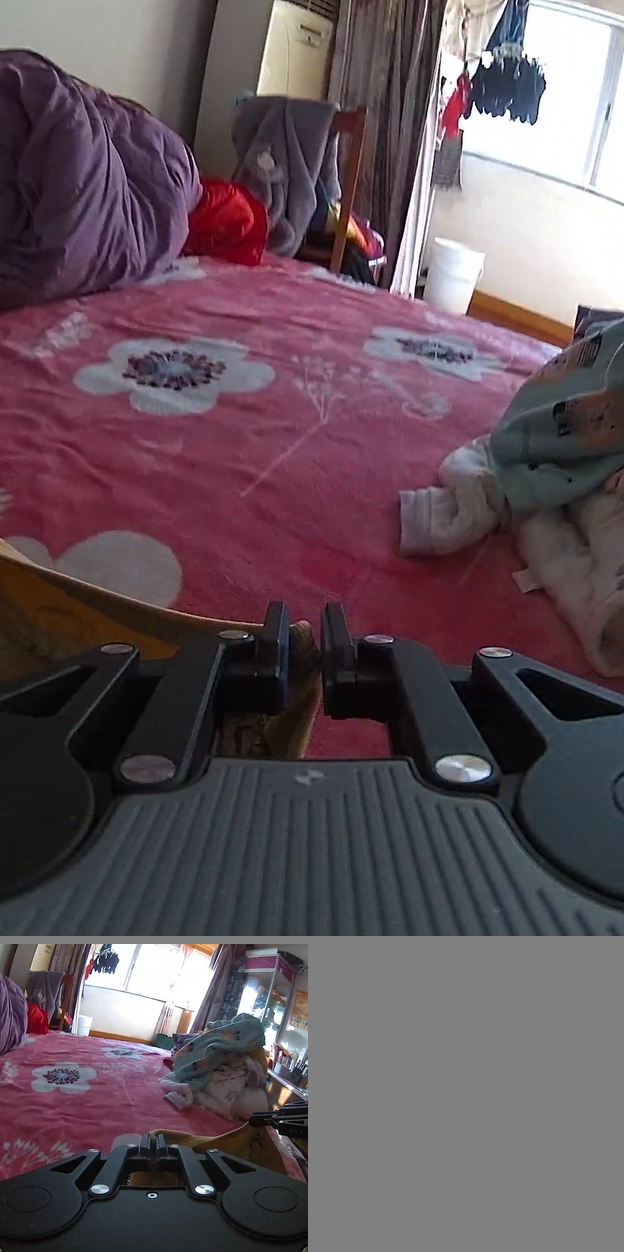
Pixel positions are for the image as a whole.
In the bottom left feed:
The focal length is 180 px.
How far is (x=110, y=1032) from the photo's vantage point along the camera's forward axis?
3324 millimetres

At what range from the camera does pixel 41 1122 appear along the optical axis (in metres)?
0.311

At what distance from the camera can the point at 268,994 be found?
1.373 meters

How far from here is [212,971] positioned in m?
1.825

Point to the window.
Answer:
(156,970)

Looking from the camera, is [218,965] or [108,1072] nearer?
[108,1072]

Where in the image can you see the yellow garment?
[241, 1145]

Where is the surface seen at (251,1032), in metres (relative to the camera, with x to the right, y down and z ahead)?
(0.374, -0.250, 0.565)

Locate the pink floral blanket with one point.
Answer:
(57,1098)

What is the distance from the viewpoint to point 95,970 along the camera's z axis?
199.0 centimetres

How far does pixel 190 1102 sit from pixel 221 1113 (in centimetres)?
12.3

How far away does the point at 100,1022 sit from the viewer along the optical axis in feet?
10.432

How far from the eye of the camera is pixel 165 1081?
2.078 feet

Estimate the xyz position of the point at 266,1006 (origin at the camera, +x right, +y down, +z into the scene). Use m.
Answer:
(1.198, -0.967, 1.402)

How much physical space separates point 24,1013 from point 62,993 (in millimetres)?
722

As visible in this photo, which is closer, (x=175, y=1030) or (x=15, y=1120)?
(x=15, y=1120)

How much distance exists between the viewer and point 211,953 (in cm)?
260.5

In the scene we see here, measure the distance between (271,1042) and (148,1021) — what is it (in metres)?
2.469

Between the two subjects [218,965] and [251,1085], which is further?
[218,965]

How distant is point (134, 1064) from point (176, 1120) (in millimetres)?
396
